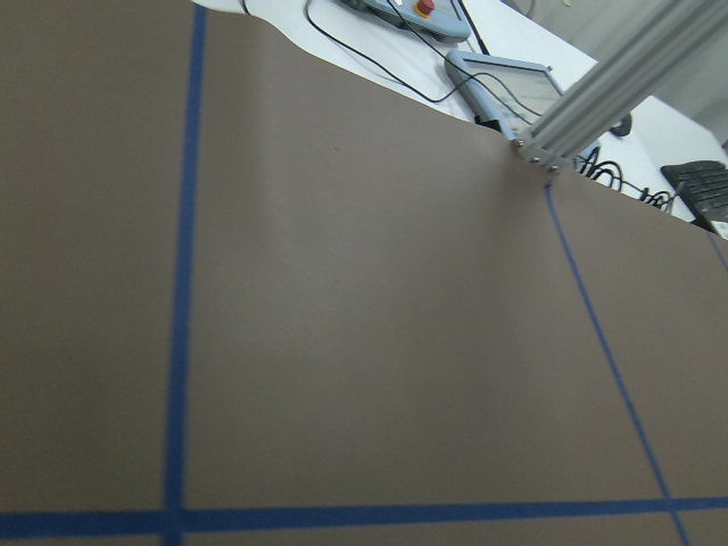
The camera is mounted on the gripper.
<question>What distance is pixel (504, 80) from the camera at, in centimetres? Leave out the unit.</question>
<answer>91.0</answer>
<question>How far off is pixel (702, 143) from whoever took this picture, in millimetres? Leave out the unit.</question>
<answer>1512</answer>
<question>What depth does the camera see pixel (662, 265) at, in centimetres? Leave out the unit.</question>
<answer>67.4</answer>
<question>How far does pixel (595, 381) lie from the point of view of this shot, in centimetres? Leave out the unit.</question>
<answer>47.1</answer>
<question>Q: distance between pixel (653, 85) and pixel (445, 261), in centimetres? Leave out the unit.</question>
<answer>30.1</answer>
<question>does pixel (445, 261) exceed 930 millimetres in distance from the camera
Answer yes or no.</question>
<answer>no</answer>
